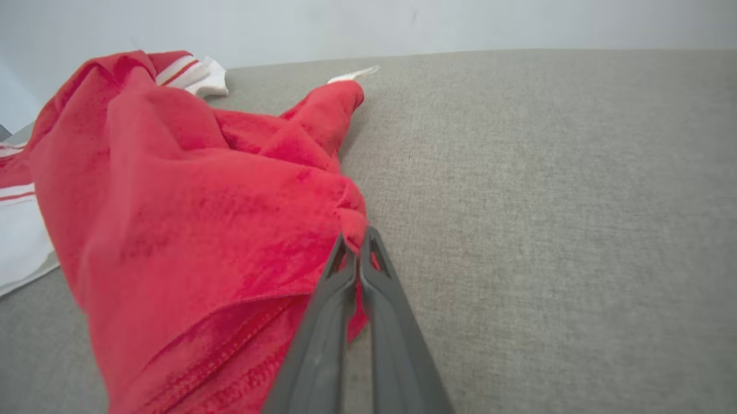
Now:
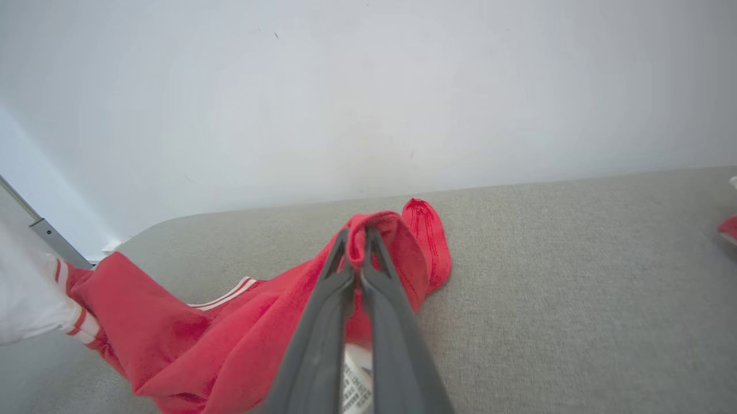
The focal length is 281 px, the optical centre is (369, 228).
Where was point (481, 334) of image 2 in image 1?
[511, 162]
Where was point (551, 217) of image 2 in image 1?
[589, 63]
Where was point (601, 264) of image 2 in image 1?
[652, 105]
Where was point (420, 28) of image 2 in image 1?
out of view
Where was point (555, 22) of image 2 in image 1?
out of view
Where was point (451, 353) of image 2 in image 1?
[472, 180]
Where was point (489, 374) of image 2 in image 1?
[522, 199]
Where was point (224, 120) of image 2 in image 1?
out of view
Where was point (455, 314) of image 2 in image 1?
[477, 143]
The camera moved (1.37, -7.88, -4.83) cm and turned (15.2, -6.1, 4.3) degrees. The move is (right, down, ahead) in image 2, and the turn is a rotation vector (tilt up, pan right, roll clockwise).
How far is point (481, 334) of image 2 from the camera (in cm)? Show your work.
In image 1: (511, 162)
Lens distortion: small
With the camera's turn undone = (511, 162) rotated by (-15.2, 6.1, -4.3) degrees = (543, 224)
Parallax in y = 224 − 334 = -110 px
Pixels from centre = 224 − 228 = -4 px
Depth = (focal length × move down − pixels from centre × move ahead) / parallax = (281 × (-7.88) − (-4) × (-4.83)) / (-110) = (-2214.28 − 19.32) / (-110) = -2233.6 / (-110) = 20.3 cm
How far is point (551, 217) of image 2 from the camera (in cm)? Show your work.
In image 1: (589, 63)
Lens distortion: too large to triangulate
Depth ≈ 28.5 cm
